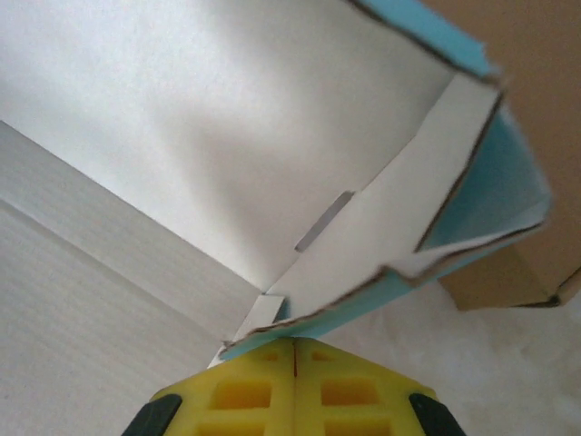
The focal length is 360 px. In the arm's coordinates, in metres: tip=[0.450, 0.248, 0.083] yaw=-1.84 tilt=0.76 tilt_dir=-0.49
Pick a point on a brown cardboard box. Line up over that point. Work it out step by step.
Brown cardboard box: at (531, 36)
Going straight down, the gripper lands at: (259, 345)
Gap right in the image ≈ 0.119 m
Gap up in the image ≈ 0.139 m
Image right, in the arm's axes = (cos(yaw), sin(yaw)) = (cos(-1.84), sin(-1.84)) = (-0.266, -0.964)
Image up, in the arm's axes = (-sin(yaw), cos(yaw)) = (0.964, -0.266)
Move = gap right × image right + gap up × image up = 0.119 × (-0.266, -0.964) + 0.139 × (0.964, -0.266) = (0.102, -0.152) m
Target = tip + move = (0.450, 0.248) + (0.102, -0.152) = (0.552, 0.096) m
Distance to move = √(0.102² + (-0.152)²) = 0.183 m
Lined up before the move (within 0.02 m)? 0.183 ≥ 0.02, so no
